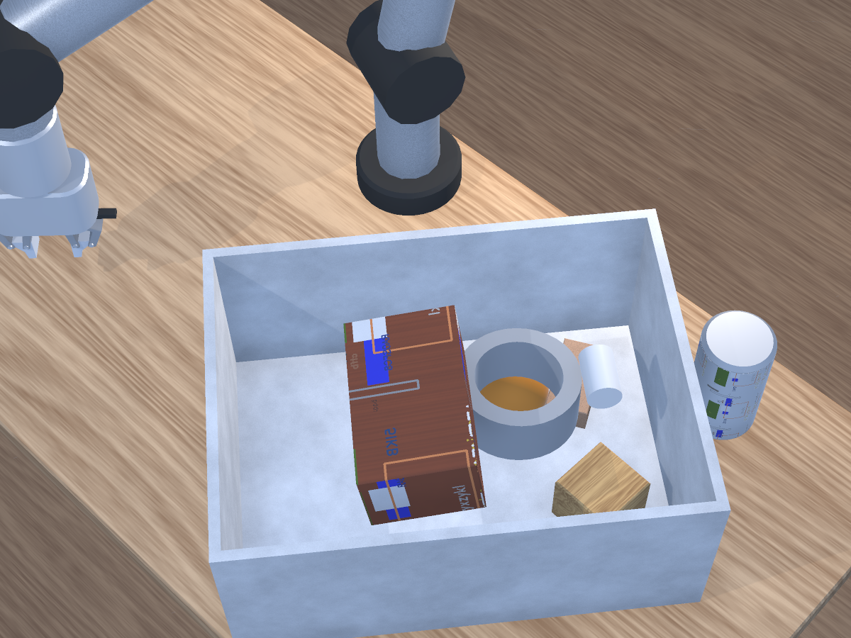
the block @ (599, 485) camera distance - 4.1 ft
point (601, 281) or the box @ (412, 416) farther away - Point (601, 281)
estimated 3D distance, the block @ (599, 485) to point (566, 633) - 0.4 ft
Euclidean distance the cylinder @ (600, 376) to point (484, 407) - 0.3 ft
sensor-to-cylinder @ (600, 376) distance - 4.0 ft
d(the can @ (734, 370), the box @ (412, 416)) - 1.0 ft
